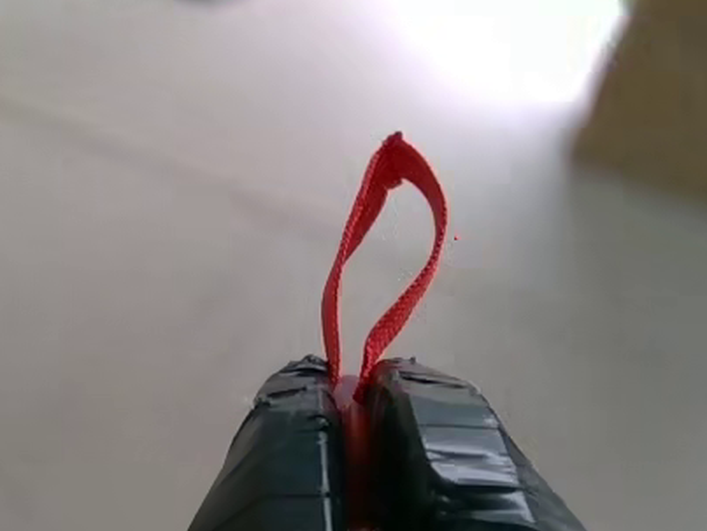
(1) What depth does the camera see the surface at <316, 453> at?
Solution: 6.7 cm
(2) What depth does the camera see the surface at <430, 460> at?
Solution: 6.9 cm
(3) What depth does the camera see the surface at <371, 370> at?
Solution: 9.4 cm
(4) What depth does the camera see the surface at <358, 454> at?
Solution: 8.2 cm
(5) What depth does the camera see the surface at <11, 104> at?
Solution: 26.4 cm
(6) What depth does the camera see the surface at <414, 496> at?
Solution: 6.7 cm
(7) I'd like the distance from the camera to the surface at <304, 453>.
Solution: 6.6 cm
